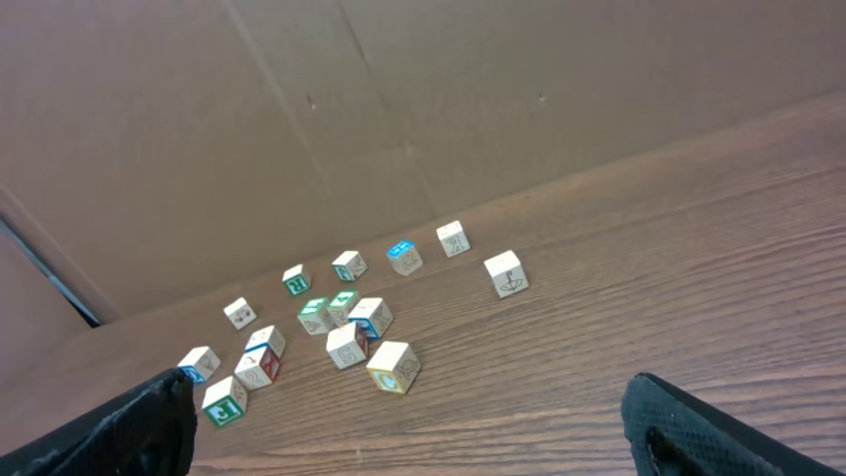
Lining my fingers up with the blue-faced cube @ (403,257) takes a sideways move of 0.9 inches left.
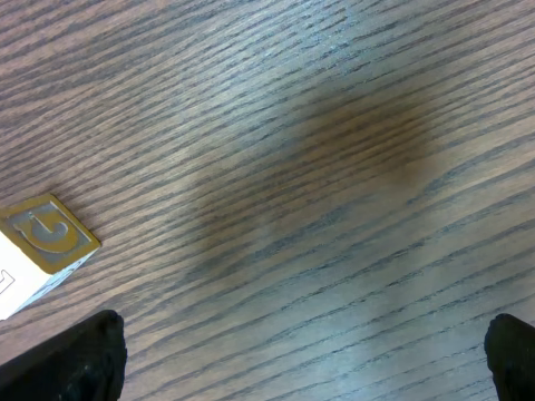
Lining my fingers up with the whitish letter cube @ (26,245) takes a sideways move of 3.9 inches left.
